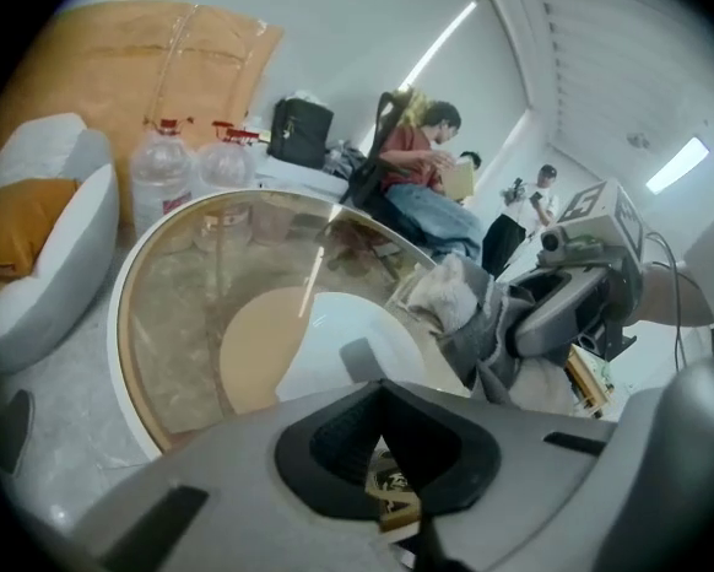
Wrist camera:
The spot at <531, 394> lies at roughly 8cm from the camera.
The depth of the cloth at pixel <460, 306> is 9cm.
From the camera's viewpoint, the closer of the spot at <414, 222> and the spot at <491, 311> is the spot at <491, 311>.
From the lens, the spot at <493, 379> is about 9cm away.
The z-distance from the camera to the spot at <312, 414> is 7cm.
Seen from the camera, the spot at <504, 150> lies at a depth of 173cm.
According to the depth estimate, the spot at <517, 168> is 182cm from the camera.
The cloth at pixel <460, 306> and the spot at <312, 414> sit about 9cm from each other.
